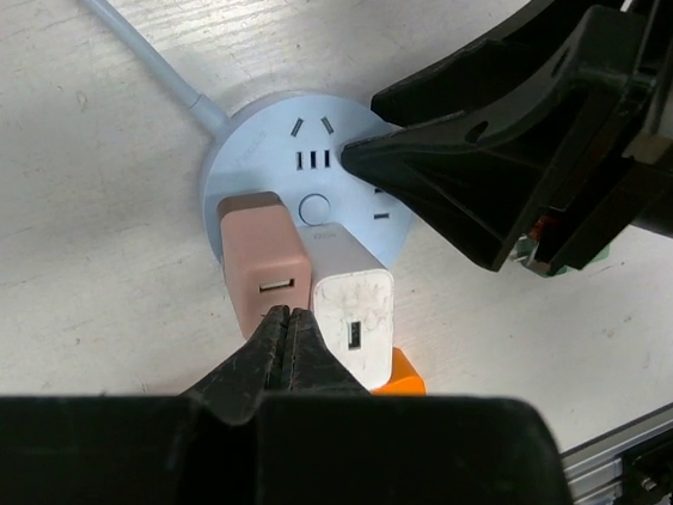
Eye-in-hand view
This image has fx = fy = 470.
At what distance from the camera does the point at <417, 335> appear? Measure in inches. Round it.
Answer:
12
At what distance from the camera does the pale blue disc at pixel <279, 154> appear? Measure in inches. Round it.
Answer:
8
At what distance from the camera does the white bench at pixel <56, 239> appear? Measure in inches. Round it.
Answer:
8
